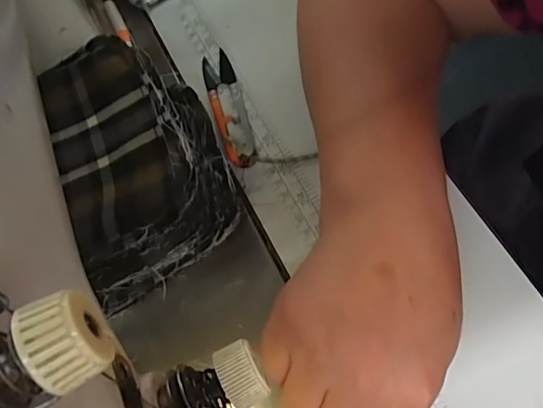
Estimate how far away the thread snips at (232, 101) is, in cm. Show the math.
Edge pixels: (219, 50), (253, 163)
Real size ~ 8.2 cm
Apparent size = sqrt((253 - 219)**2 + (163 - 50)**2) = 118 px
Focal length ~ 490 px
Depth = focal length * real size / apparent size = 490 * 8.2 / 118 = 34.1 cm
